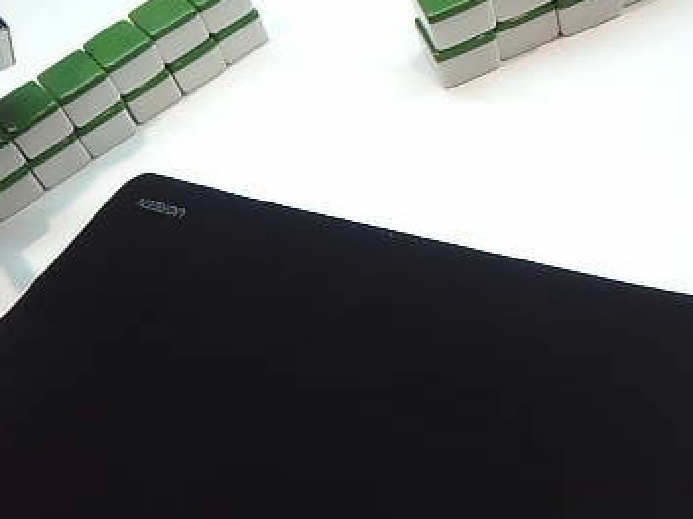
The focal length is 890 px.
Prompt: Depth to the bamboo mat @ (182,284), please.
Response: Can't see any bamboo mat.

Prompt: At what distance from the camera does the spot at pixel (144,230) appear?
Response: About 473 mm.

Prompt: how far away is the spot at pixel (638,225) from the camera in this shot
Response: About 379 mm.

